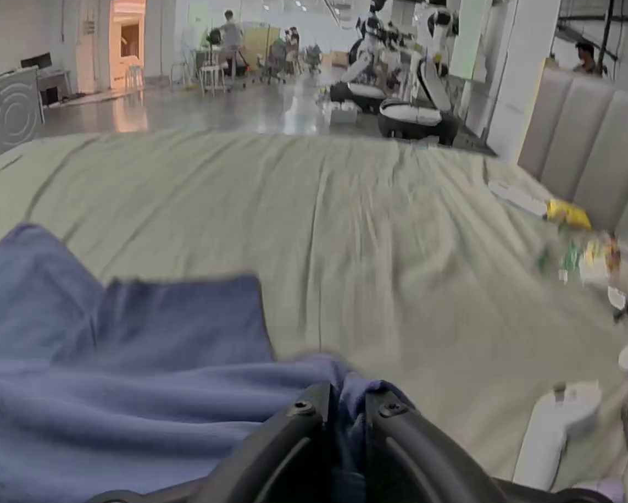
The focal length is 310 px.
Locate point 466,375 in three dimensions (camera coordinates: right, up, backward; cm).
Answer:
(14.2, -11.7, -25.5)

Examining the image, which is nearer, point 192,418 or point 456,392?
point 192,418

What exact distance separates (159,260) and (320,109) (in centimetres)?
393.9

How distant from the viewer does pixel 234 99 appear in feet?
13.80

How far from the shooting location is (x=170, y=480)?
0.16 meters

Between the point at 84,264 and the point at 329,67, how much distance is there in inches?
264.90

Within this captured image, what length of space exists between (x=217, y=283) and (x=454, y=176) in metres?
0.59

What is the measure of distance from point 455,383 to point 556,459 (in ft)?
0.39

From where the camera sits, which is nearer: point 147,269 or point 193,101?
point 147,269

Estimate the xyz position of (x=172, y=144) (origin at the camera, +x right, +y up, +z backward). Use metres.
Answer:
(-0.380, 0.281, -0.754)

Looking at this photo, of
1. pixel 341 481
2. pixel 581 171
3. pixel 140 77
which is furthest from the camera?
pixel 140 77

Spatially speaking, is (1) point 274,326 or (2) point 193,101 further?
(2) point 193,101

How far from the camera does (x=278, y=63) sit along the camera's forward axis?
5.66 metres

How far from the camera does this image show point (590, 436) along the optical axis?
0.589 ft

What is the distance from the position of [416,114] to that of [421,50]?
55.2 centimetres

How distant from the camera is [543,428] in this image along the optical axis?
18.4 centimetres

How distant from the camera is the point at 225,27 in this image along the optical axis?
5009mm

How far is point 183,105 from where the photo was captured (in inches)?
156.37

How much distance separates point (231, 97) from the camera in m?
4.43

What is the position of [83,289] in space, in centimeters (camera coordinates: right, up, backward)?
(-27.8, -4.3, -31.1)

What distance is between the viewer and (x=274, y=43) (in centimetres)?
546.6

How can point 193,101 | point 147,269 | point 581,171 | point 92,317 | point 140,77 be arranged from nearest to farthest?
point 92,317, point 147,269, point 581,171, point 193,101, point 140,77

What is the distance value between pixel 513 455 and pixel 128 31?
8.59m
